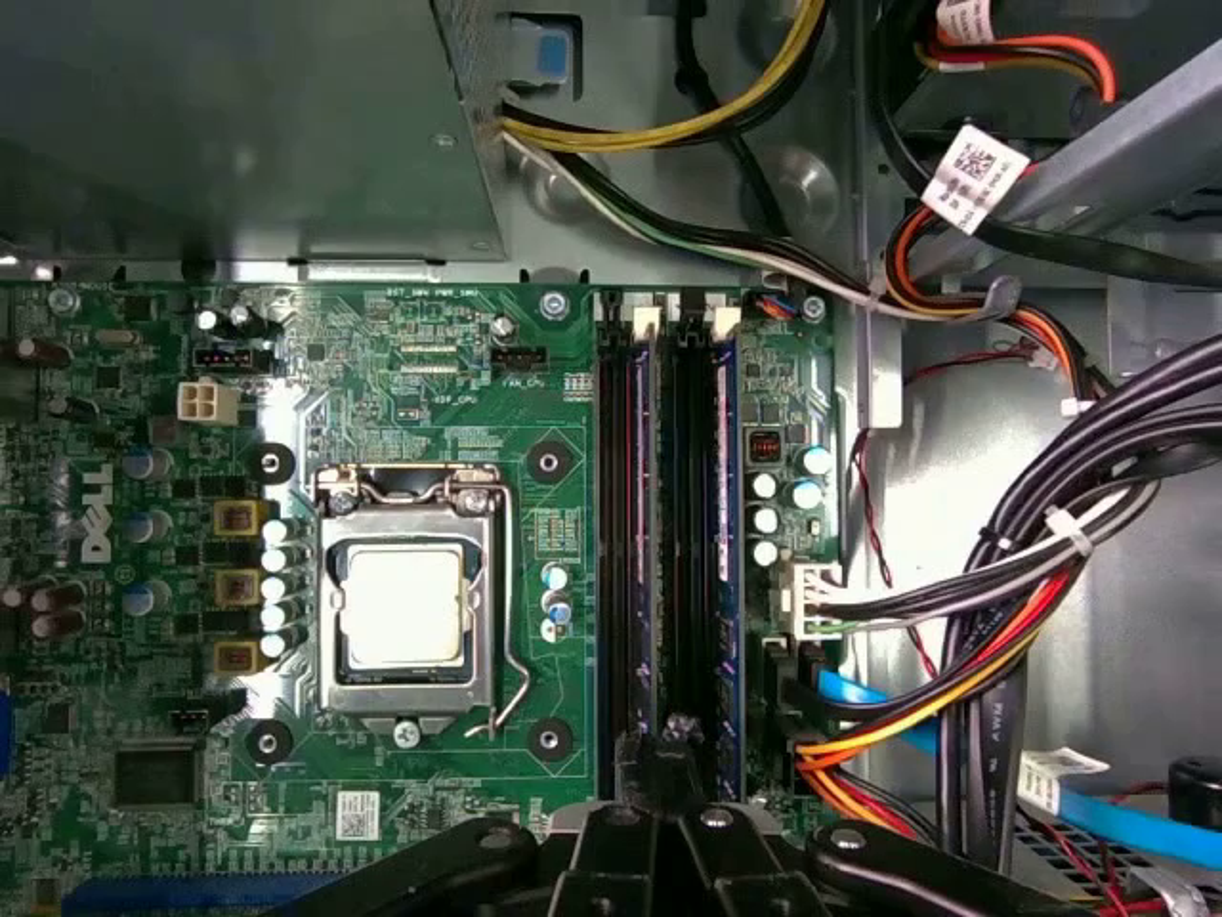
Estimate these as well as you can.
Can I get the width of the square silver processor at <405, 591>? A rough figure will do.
Around 3 centimeters
